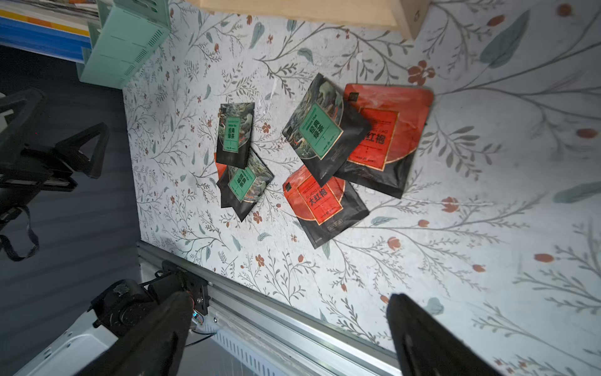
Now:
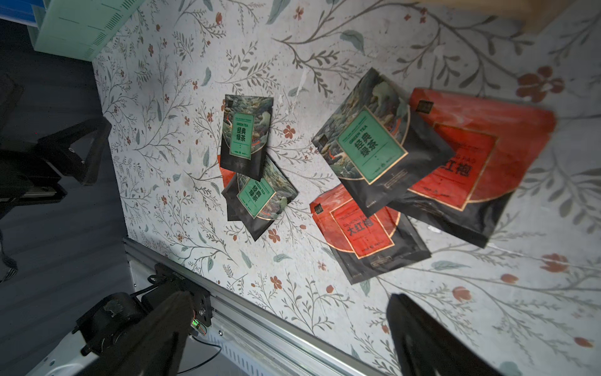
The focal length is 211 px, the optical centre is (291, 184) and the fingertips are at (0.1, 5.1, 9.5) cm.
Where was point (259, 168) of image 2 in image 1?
[244, 159]
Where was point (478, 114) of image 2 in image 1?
[385, 97]
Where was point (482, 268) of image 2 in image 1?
[405, 217]
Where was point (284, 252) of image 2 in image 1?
[265, 230]
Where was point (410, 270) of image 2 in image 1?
[357, 229]
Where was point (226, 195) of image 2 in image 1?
[220, 186]
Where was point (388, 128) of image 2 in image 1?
[330, 115]
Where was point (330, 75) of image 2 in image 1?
[292, 81]
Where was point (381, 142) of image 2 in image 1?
[326, 125]
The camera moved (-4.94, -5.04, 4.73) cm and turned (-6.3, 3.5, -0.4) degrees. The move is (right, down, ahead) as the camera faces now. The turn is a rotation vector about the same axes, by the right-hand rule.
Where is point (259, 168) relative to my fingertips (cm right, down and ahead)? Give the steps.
Same point in image 1: (244, 159)
Lens distortion: small
With the camera's turn undone = (244, 159) rotated by (6.3, -3.5, 0.4) degrees = (229, 134)
Shift in y = 134 - 168 = -34 px
Pixels from centre = 134 - 184 = -50 px
Depth = (focal length × move down - pixels from centre × move ahead) / shift = (211 × (-5.04) - (-50) × 4.73) / (-34) = (-1063.44 - (-236.5)) / (-34) = -826.94 / (-34) = 24.3 cm
Right of the camera = (x - centre x) × depth / focal length = (259 - 291) × 24.3 / 211 = -3.7 cm
Down from the camera = (y - centre y) × depth / focal length = (168 - 184) × 24.3 / 211 = -1.8 cm
Offset = (right, down, depth) - fingertips = (-3.7, -1.8, 24.3) - (0.1, 5.1, 9.5) = (-3.8, -6.9, 14.8) cm
Between the fingers? no
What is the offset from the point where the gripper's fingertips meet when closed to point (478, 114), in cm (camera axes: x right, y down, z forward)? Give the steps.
Same point in image 1: (385, 97)
Lens distortion: small
With the camera's turn undone = (385, 97) rotated by (6.3, -3.5, 0.4) degrees = (375, 72)
Shift in x = 375 - 478 = -103 px
Pixels from centre = 375 - 291 = 84 px
Depth = (focal length × move right - pixels from centre × move ahead) / shift = (211 × (-4.94) - 84 × 4.73) / (-103) = (-1042.34 - 397.32) / (-103) = -1439.66 / (-103) = 14.0 cm
Right of the camera ≈ 12.5 cm
Down from the camera ≈ -4.3 cm
Offset = (right, down, depth) - fingertips = (12.5, -4.3, 14.0) - (0.1, 5.1, 9.5) = (12.4, -9.4, 4.5) cm
Between the fingers? no
